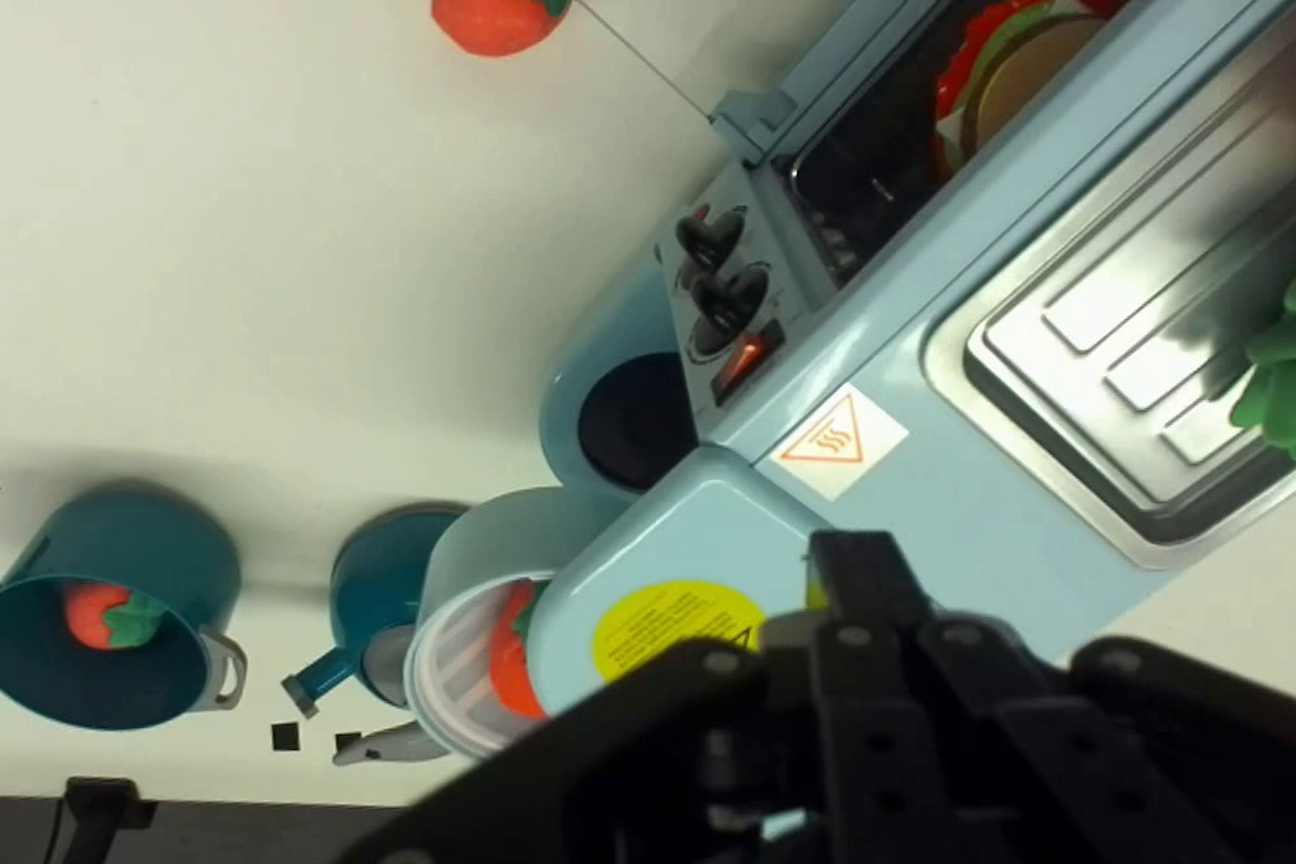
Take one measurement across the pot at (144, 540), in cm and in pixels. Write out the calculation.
Physical size ≈ 13.6 cm
Edge pixels: (88, 728), (111, 482)
Apparent size = √((111 − 88)² + (728 − 482)²) = 247 px
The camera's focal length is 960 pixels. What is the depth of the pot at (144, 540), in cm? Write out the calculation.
Depth = focal length × physical size ÷ apparent size = 960 × 13.6 ÷ 247 = 52.9 cm
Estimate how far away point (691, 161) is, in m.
0.456
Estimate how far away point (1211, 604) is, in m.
0.671
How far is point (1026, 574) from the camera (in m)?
0.344
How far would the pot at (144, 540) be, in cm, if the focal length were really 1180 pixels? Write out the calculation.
Depth = focal length × physical size ÷ apparent size = 1180 × 13.6 ÷ 247 = 65.0 cm
